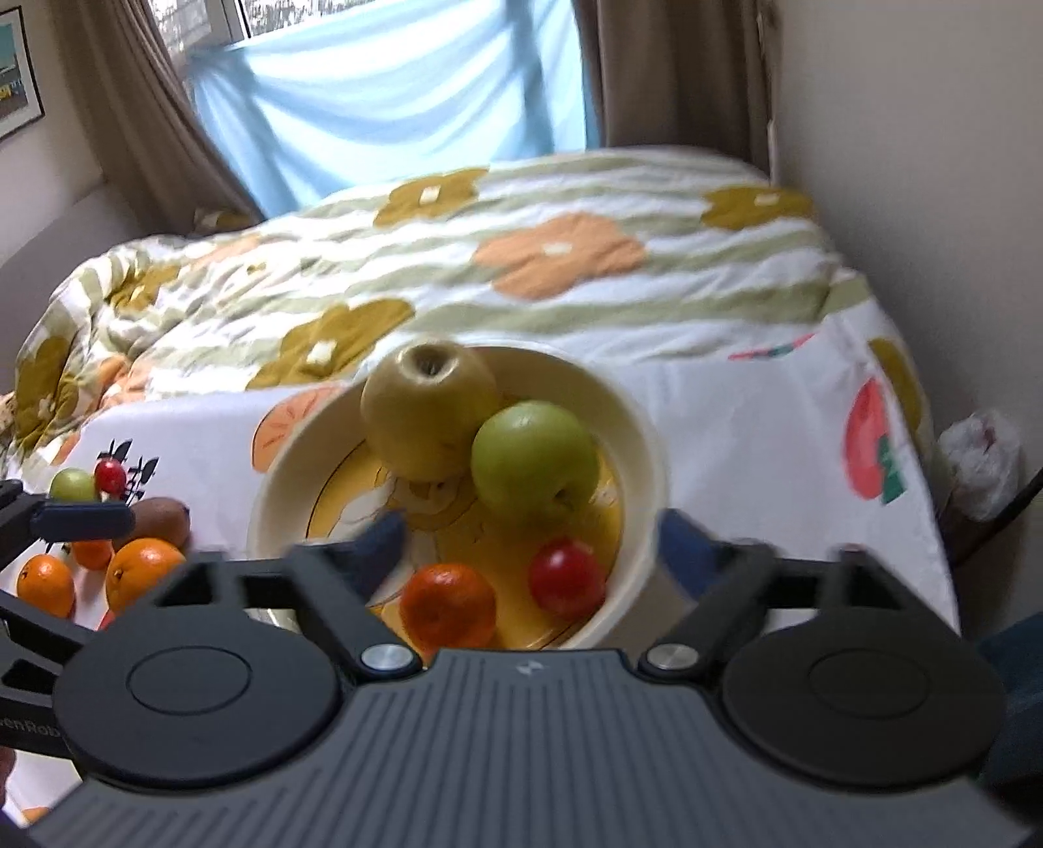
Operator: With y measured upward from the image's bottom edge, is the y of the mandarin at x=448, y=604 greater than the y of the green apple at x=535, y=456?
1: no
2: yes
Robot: 1
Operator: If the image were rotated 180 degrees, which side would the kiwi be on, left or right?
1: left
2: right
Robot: 2
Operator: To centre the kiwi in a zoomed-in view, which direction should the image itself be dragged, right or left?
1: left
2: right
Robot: 2
